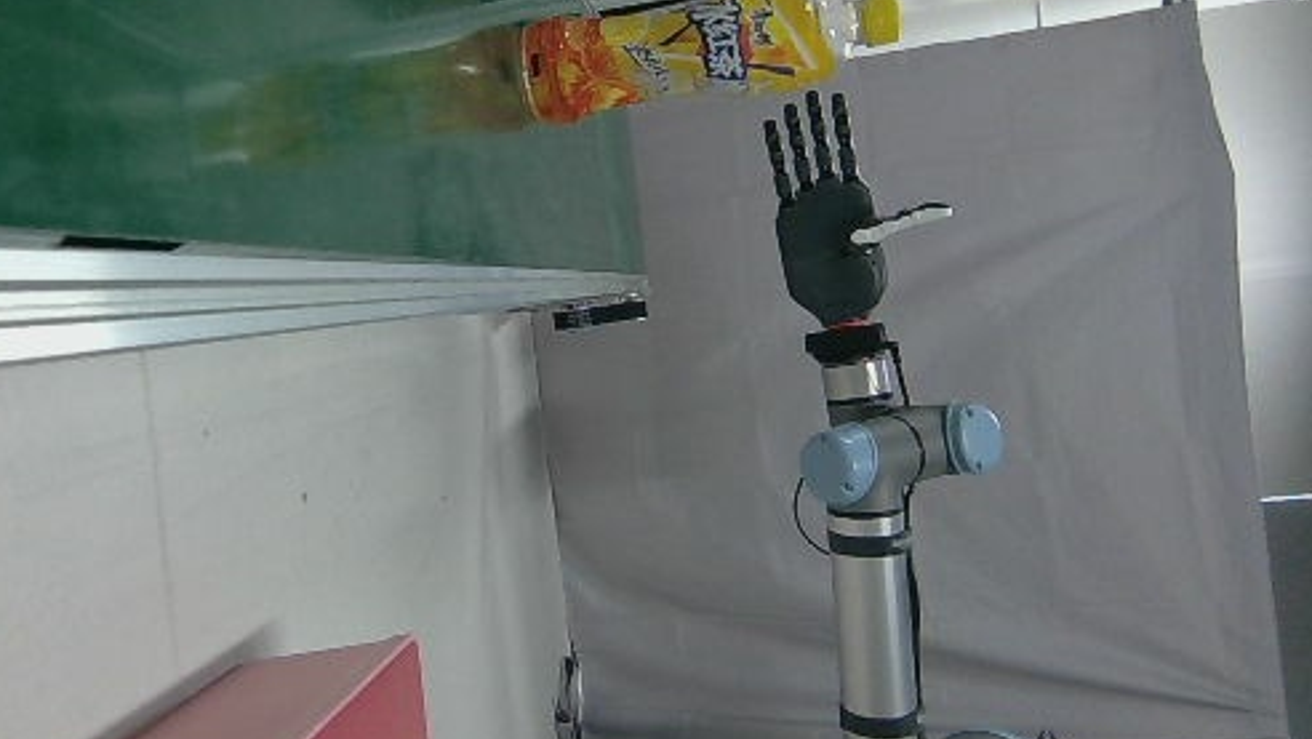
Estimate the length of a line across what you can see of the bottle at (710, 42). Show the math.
Physical size ≈ 6.3 cm
Edge pixels: (705, 0), (717, 92)
Size in the image = √((717 − 705)² + (92 − 0)²) = 93 px
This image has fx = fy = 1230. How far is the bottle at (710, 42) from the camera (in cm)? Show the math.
Distance = focal length × physical size / size in the image = 1230 × 6.3 / 93 = 83.3 cm
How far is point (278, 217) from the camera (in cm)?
30.5
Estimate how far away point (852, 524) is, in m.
1.250
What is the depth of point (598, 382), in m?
1.791
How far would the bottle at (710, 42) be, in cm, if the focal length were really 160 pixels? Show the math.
Distance = focal length × physical size / size in the image = 160 × 6.3 / 93 = 10.8 cm
